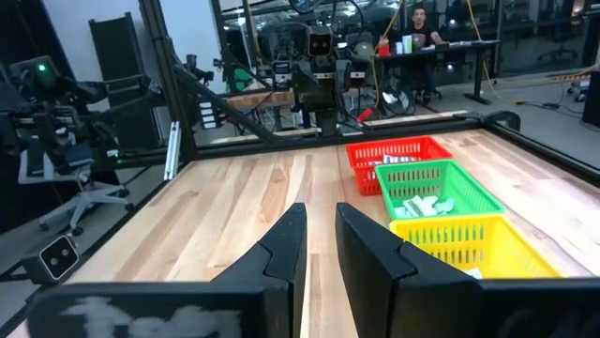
1. the depth at the spot at (311, 244)?
[A] 15.3 in
[B] 7.6 in
A
2. The spot at (48, 93) is further than the spot at (318, 76) by how much?
[A] 2.2 in
[B] 0.8 in
[C] 3.5 in
[D] 1.3 in
C
3. Camera distance of the spot at (76, 223)?
[A] 38.9 in
[B] 84.4 in
B
